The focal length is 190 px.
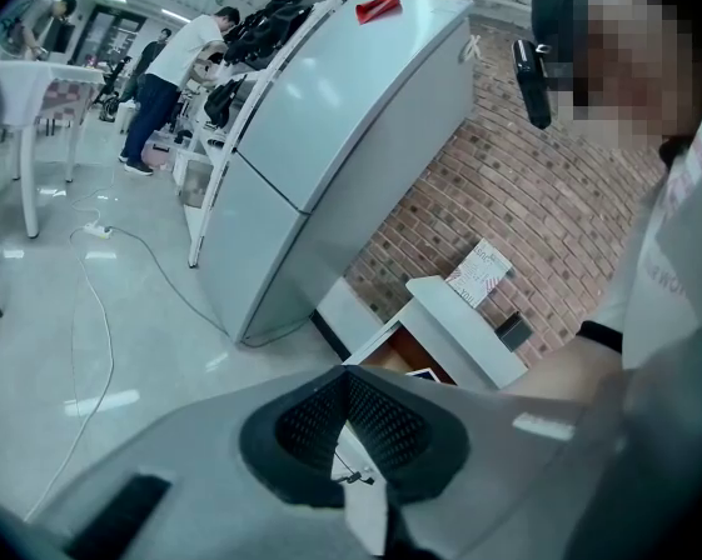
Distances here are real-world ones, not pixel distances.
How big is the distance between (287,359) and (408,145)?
107.2 cm

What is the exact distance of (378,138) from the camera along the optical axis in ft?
1.468

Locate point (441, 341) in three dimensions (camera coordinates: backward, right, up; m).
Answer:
(-0.364, 0.187, -0.129)

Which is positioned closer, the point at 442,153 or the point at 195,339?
the point at 195,339

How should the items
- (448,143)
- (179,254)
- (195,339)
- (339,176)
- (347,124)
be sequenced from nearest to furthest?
(347,124), (339,176), (195,339), (448,143), (179,254)

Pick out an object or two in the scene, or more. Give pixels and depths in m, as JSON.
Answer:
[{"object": "fridge", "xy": [312, 146], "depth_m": 0.424}]

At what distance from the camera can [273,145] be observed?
49.0 centimetres

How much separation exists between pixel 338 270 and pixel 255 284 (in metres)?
0.460

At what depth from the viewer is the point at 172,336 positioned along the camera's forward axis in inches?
23.05

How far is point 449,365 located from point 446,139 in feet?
3.013

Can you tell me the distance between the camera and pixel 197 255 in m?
0.836

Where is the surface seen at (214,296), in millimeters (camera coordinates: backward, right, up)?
(-773, -647, -85)

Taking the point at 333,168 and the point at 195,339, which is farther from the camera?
the point at 195,339

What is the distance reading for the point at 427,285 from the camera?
463 millimetres

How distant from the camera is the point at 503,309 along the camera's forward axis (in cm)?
71.3

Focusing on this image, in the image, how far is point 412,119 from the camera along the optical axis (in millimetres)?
467

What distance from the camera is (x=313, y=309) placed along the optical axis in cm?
115.7

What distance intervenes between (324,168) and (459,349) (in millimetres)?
505
